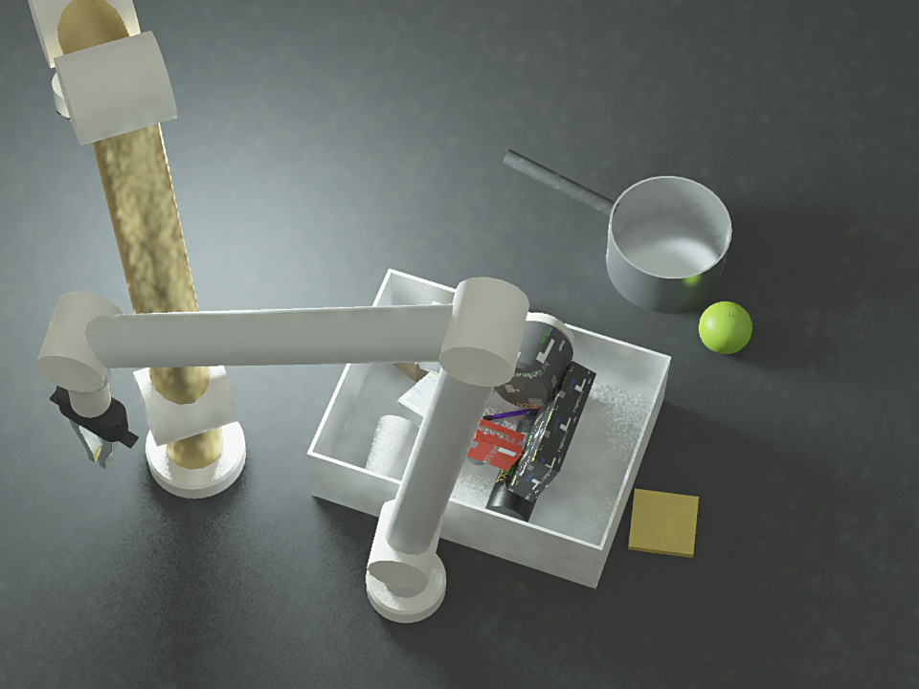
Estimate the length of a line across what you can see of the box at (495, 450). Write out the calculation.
Real size ≈ 5.4 cm
Endpoints: (490, 465), (504, 427)
Apparent size = sqrt((504 - 490)^2 + (465 - 427)^2) = 40 px
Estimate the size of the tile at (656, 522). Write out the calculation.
Real size ≈ 8.6 cm
Endpoints: (630, 519), (695, 527)
Apparent size = sqrt((695 - 630)^2 + (527 - 519)^2) = 65 px
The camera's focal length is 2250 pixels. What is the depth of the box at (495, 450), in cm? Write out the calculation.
Depth = focal length * real size / apparent size = 2250 * 5.4 / 40 = 303.8 cm
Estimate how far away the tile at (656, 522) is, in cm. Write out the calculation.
Depth = focal length * real size / apparent size = 2250 * 8.6 / 65 = 297.7 cm
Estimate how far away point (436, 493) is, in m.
2.624
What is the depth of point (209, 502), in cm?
300.5
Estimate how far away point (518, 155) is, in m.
3.145
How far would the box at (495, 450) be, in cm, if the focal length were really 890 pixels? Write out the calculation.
Depth = focal length * real size / apparent size = 890 * 5.4 / 40 = 120.2 cm
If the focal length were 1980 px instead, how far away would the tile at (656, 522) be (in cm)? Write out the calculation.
Depth = focal length * real size / apparent size = 1980 * 8.6 / 65 = 262.0 cm
